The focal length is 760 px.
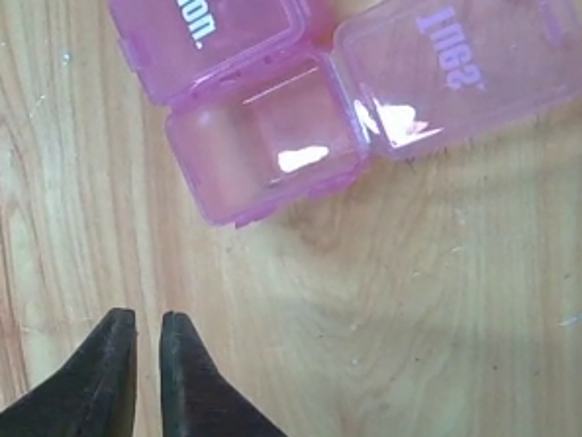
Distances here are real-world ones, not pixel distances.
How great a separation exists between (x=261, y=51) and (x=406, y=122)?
0.103 ft

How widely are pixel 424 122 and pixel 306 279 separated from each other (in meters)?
0.05

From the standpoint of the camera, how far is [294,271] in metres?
0.19

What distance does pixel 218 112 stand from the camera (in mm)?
157

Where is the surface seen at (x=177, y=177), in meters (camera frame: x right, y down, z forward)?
(-0.029, -0.010, 0.190)

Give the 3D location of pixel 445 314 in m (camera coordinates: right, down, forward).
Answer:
(0.034, 0.021, 0.176)

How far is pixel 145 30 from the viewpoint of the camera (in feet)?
0.52

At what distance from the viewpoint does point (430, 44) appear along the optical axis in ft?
0.51

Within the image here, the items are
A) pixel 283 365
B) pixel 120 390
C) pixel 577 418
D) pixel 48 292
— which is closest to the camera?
pixel 120 390

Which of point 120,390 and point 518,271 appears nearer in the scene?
point 120,390

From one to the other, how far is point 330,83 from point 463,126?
0.03m

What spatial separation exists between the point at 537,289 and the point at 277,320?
6.0cm

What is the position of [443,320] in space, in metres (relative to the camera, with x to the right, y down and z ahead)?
(0.034, 0.023, 0.176)

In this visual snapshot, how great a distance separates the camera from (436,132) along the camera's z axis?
0.15m

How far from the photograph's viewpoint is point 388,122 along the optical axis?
0.502ft

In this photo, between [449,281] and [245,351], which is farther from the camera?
[245,351]

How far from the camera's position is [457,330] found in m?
0.18

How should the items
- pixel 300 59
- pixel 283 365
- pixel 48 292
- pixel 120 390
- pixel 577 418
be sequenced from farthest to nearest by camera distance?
pixel 48 292 → pixel 283 365 → pixel 577 418 → pixel 300 59 → pixel 120 390

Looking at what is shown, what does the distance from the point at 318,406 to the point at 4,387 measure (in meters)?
0.10

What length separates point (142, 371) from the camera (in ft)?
0.69

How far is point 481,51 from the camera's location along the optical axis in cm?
15.7

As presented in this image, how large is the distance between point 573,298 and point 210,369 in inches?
3.48

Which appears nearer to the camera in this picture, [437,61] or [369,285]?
[437,61]
